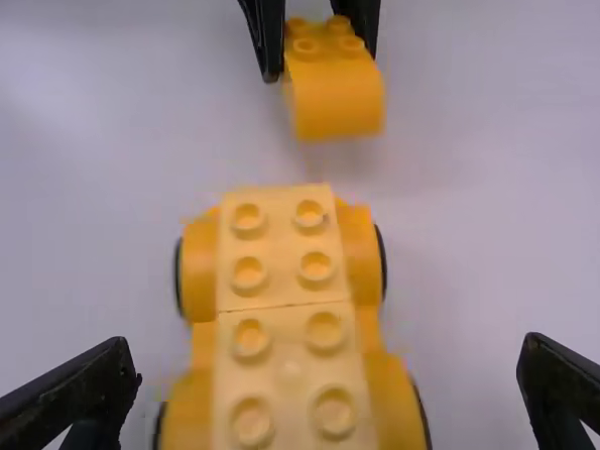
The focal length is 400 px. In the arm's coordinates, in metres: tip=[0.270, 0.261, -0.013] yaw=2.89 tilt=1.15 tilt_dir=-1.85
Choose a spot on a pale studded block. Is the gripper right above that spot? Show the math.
Pale studded block: pixel (289, 378)
Where the gripper would land: (326, 357)
Offset right in the image ≈ -0.008 m
Offset up in the image ≈ -0.008 m
Image right, in the arm's axes = (cos(yaw), sin(yaw)) = (cos(2.89), sin(2.89)) = (-0.969, 0.249)
Image up, in the arm's axes = (-sin(yaw), cos(yaw)) = (-0.249, -0.969)
Move = offset right · image right + offset up · image up = -0.008 · (-0.969, 0.249) + (-0.008) · (-0.249, -0.969) = (0.010, 0.006) m
Goal = tip + move = (0.270, 0.261) + (0.010, 0.006) = (0.280, 0.267) m
Length of the move = √(0.010² + 0.006²) = 0.012 m
Lined up (within 0.02 m)? 0.012 < 0.02, so yes
